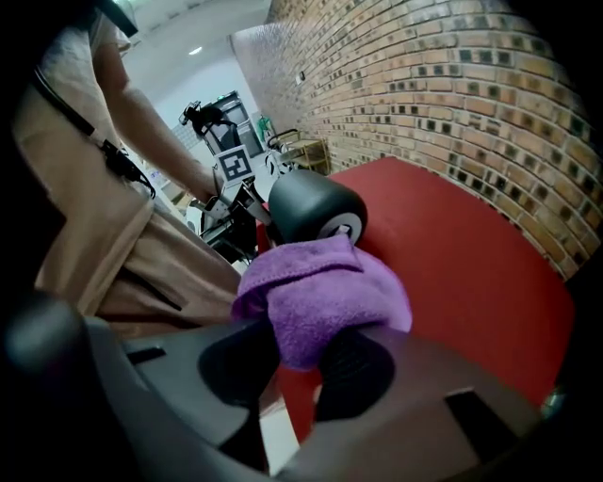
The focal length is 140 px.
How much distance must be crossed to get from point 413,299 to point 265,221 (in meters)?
0.312

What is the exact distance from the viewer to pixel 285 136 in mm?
1992

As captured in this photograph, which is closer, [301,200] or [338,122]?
[301,200]

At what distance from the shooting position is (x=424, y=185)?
0.323m

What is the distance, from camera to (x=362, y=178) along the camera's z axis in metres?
0.433

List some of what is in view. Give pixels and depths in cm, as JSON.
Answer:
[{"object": "bunched purple terry cloth", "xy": [324, 292], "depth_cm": 7.1}]

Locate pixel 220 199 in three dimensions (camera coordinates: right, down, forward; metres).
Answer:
(-0.154, -0.078, 0.254)

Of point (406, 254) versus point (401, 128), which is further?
point (401, 128)

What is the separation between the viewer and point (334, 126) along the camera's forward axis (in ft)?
3.681

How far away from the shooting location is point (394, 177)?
1.275 feet

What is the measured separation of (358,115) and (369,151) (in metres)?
0.273

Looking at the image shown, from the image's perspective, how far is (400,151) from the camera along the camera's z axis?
63.6 centimetres

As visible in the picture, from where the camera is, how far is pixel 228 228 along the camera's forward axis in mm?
648

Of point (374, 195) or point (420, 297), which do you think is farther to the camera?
point (374, 195)

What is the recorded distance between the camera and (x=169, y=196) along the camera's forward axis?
1380 mm

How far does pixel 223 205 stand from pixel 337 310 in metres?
0.281

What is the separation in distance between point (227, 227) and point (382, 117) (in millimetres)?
1064

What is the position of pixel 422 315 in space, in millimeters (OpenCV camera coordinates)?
(175, 110, 149)
